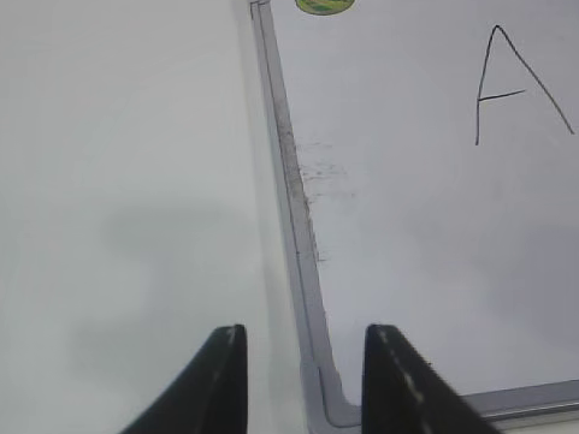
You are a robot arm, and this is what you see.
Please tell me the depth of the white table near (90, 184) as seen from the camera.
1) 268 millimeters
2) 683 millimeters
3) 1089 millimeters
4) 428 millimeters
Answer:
4
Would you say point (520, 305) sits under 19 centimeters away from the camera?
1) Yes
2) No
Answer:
2
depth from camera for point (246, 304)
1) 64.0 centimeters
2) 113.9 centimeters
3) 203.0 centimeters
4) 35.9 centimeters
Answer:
4
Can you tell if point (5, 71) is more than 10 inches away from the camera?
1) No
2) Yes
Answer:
2
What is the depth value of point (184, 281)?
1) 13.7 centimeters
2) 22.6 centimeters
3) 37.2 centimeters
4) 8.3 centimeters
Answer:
3
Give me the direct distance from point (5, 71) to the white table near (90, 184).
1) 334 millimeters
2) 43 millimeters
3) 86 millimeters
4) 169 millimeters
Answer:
4
